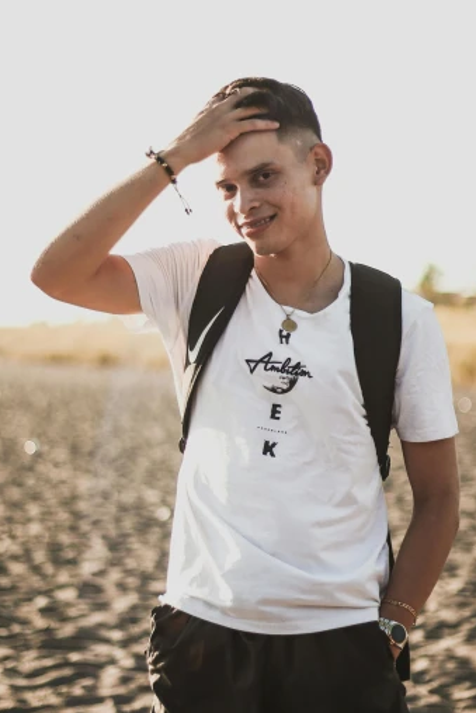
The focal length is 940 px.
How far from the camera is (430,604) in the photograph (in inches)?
339

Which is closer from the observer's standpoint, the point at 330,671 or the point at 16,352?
the point at 330,671

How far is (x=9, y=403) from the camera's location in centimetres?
3176

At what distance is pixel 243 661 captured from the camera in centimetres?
247

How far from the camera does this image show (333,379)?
8.12 feet

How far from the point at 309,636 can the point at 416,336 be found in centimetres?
84

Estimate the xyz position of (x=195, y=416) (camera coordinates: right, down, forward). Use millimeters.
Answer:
(-119, 169, 2670)

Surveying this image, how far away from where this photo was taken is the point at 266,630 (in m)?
2.45

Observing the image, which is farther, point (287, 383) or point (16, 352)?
point (16, 352)

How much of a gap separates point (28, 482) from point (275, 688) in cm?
1425

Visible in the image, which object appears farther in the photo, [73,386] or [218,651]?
[73,386]

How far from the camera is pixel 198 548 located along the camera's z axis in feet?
8.46

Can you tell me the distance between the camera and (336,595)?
2.44m

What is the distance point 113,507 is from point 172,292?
1147cm

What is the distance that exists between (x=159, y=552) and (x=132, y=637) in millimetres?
3243

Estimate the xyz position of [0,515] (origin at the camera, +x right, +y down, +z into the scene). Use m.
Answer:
(-3.25, 2.18, 13.00)

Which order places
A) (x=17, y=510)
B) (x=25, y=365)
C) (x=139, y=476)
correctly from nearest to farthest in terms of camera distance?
(x=17, y=510) → (x=139, y=476) → (x=25, y=365)

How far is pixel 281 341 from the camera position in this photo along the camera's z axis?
2543 mm

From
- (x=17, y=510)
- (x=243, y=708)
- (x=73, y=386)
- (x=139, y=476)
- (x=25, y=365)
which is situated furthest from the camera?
(x=25, y=365)

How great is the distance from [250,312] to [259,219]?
0.27 m

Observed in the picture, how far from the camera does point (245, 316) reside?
105 inches

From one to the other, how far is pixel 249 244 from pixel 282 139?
1.05 ft

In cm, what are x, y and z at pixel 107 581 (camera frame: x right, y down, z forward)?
(-132, 227, 959)
